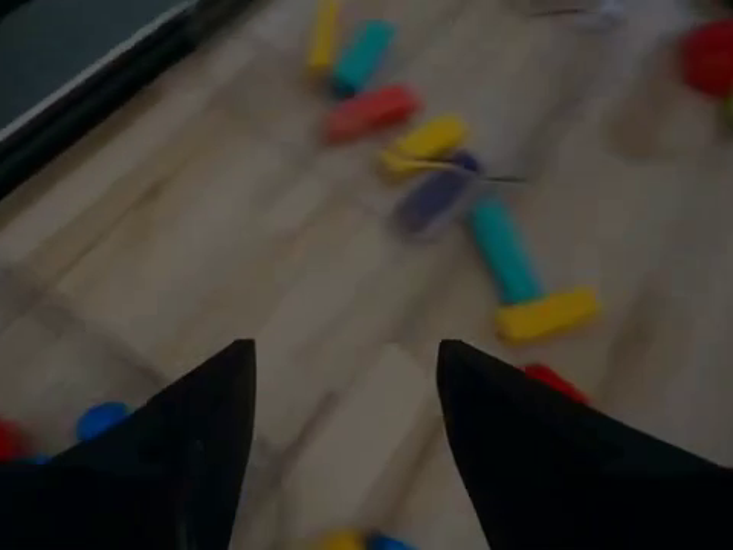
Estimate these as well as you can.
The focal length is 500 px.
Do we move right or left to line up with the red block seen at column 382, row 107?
Right
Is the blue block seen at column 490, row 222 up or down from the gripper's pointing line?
Down
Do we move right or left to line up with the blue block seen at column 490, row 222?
Right
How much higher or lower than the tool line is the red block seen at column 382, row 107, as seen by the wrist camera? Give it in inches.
Up: 2 inches
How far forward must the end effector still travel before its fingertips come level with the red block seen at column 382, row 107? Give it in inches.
11 inches
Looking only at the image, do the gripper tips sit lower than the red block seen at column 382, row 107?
Yes
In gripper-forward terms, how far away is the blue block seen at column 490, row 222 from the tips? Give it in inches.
10 inches
